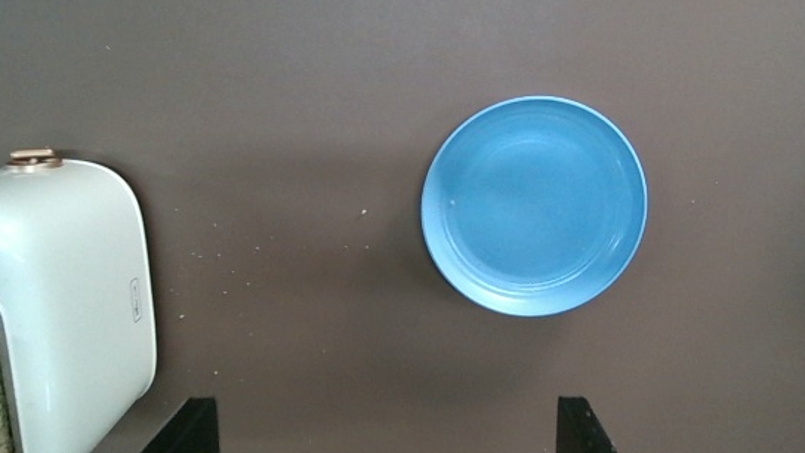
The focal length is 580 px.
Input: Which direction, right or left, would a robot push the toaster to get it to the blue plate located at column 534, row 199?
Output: right
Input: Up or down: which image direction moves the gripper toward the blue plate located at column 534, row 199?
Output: up
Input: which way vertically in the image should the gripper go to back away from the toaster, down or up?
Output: down
